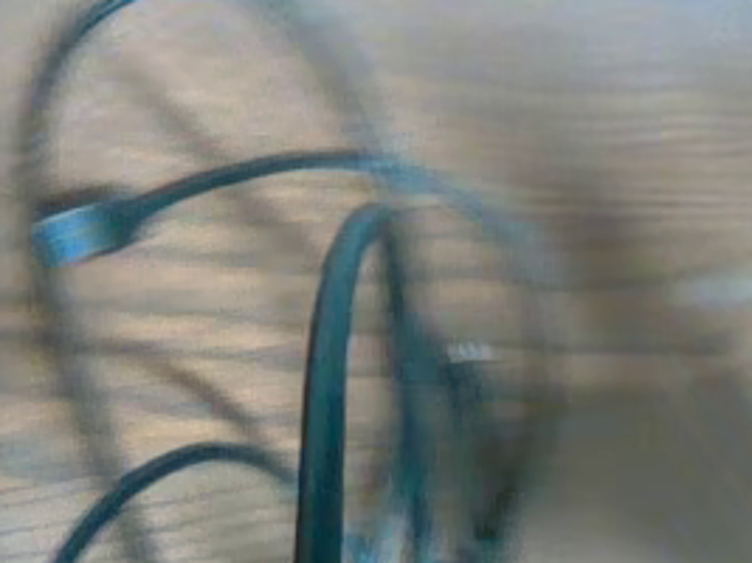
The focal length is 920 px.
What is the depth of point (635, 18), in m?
0.423
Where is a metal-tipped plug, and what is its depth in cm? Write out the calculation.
Position in the image: (85, 226)
Opposite edges: (31, 237), (135, 211)
Apparent span = sqrt((135 - 31)^2 + (237 - 211)^2) = 107 px
Real span: about 3.0 cm
Distance from the camera = focal length * real span / apparent span = 920 * 3.0 / 107 = 25.8 cm
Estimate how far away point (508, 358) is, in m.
0.336
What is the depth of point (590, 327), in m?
0.365
